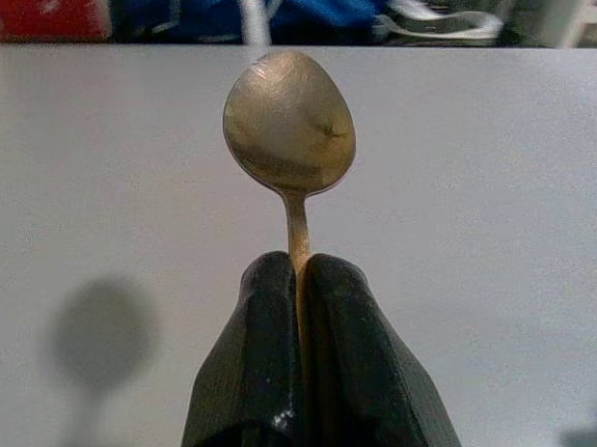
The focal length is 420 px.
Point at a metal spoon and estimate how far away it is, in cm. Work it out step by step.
Location: (289, 131)
Edge pixels: (258, 181), (353, 132)
Size in the image = √((353 − 258)² + (181 − 132)²) = 107 px
True size ≈ 3.4 cm
Distance = focal length × true size / size in the image = 420 × 3.4 / 107 = 13.3 cm
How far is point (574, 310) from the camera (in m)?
0.208
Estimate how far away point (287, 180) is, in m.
0.124
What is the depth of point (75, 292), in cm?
21.3
